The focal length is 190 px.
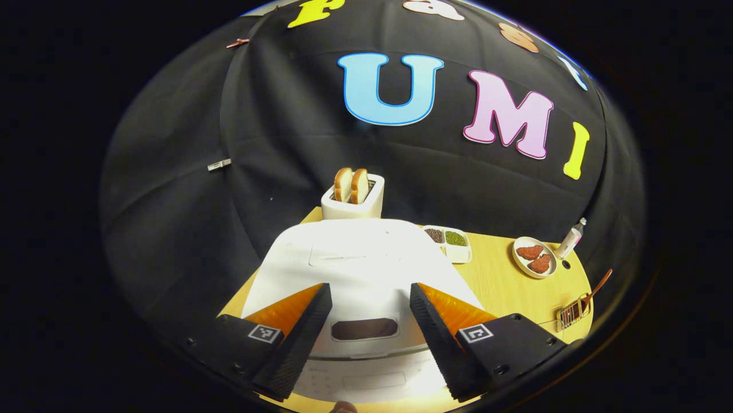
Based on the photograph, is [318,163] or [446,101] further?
[318,163]

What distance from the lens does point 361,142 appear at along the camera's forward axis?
55.7 centimetres

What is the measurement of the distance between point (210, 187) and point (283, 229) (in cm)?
42.4

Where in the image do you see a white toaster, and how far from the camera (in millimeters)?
(352, 211), 420 millimeters

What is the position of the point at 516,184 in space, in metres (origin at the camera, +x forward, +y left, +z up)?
(0.495, -0.548, 0.108)

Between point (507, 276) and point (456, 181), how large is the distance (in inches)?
15.47

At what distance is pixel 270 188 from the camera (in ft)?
2.29

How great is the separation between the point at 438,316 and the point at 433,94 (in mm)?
595

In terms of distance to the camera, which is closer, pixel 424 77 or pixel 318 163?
pixel 424 77

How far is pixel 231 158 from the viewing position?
0.57 meters

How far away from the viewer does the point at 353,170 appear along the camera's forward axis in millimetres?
617

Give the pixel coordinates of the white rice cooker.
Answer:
(355,263)

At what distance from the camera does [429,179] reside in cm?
57.9

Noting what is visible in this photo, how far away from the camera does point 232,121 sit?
49.7 cm

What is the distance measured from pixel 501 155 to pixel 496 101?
0.21 metres

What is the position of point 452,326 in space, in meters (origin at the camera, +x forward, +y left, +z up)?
(0.079, -0.051, -0.078)

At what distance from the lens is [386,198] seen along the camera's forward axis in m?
0.65

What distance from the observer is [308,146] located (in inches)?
23.32

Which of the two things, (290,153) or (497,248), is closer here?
(497,248)
